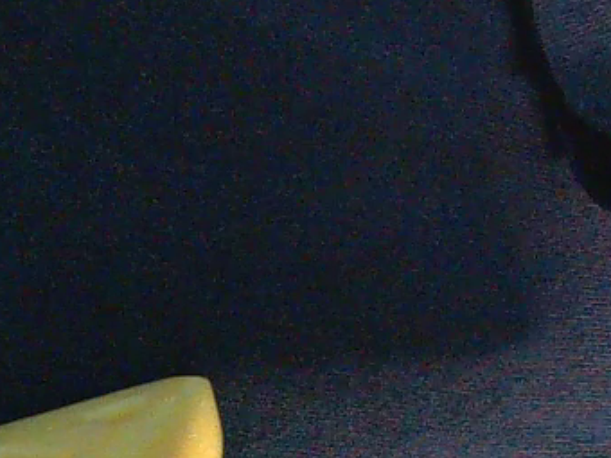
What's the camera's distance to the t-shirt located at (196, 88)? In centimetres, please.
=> 9.3 cm.
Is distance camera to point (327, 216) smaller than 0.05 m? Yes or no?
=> No.
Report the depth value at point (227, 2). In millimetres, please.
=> 92 mm.
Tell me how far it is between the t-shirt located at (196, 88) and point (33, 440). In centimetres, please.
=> 4.4 cm.
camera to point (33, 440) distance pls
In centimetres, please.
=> 8.0 cm.
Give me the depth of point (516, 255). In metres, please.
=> 0.112 m.
